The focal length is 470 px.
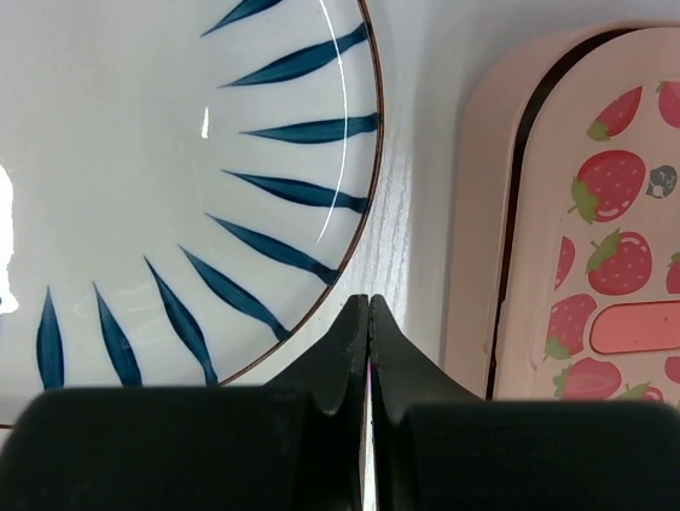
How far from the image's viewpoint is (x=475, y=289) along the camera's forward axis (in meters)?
0.17

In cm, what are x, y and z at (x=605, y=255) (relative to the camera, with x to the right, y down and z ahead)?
(8.3, 0.0, 14.3)

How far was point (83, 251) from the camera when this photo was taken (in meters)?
0.16

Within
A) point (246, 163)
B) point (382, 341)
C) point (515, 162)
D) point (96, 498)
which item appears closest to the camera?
point (96, 498)

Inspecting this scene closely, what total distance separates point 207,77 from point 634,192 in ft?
0.45

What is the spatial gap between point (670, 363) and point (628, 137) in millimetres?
86

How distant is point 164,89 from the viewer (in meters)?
0.15

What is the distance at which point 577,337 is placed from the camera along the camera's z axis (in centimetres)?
15.3

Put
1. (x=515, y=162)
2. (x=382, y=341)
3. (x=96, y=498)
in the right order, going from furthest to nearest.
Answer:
1. (x=515, y=162)
2. (x=382, y=341)
3. (x=96, y=498)

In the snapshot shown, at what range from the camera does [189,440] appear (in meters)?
0.03

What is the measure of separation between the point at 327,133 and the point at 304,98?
14 mm

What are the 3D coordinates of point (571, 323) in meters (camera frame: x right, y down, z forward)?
(0.076, 0.022, 0.150)

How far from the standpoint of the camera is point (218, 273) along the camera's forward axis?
171mm

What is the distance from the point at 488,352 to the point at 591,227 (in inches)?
2.08

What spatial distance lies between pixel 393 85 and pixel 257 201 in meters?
0.06

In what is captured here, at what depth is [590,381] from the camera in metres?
0.16

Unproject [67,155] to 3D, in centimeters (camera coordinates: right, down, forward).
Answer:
(-8.5, -3.1, 15.0)

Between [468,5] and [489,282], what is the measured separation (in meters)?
0.10

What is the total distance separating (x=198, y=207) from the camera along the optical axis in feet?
0.53

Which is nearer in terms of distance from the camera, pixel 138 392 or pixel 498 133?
pixel 138 392

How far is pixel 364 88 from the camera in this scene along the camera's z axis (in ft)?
0.51

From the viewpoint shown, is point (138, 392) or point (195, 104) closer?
point (138, 392)
